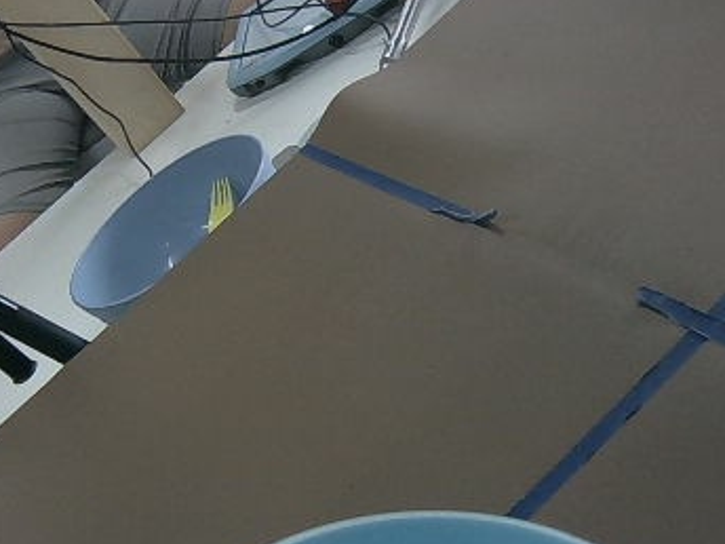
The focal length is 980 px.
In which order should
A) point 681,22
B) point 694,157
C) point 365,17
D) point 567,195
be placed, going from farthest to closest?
point 365,17 → point 681,22 → point 567,195 → point 694,157

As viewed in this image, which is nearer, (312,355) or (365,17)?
(312,355)

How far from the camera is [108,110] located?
1230 mm

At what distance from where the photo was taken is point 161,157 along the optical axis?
1.203 meters

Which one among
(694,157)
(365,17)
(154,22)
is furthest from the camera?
(154,22)

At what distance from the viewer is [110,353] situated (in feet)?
2.150

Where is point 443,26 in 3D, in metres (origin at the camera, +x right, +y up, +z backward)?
(0.059, 0.177, -0.723)

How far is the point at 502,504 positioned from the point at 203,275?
34.0cm

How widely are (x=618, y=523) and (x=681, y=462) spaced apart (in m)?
0.031

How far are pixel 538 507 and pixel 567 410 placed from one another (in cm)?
4.5

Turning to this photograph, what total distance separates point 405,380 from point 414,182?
6.51 inches

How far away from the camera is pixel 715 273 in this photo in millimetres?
396

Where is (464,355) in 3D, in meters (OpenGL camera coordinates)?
(0.047, -0.038, -0.448)

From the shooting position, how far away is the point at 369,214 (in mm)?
591

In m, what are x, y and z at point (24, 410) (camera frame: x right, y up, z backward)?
(-0.231, -0.095, -0.666)

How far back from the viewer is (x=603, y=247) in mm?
448

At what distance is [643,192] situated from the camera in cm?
45.9

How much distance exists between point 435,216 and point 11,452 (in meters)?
0.319

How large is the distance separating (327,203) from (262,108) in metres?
0.517

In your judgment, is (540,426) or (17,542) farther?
(17,542)

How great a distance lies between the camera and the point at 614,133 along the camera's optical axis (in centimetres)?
50.6

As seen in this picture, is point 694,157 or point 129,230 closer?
point 694,157

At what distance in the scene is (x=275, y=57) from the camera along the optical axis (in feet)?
3.675
